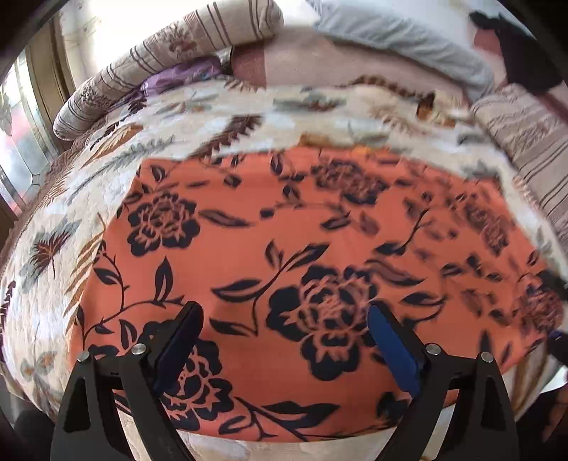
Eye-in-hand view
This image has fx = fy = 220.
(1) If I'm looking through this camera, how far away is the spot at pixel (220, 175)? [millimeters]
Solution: 203 millimeters
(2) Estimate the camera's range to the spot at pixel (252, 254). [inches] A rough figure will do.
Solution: 6 inches
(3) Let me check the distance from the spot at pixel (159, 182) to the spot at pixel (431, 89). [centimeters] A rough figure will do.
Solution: 68 centimeters
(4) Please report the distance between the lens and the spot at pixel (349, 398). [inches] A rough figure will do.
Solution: 3 inches
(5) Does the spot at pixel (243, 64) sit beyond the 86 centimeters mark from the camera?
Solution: no
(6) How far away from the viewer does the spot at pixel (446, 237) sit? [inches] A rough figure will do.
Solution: 6 inches
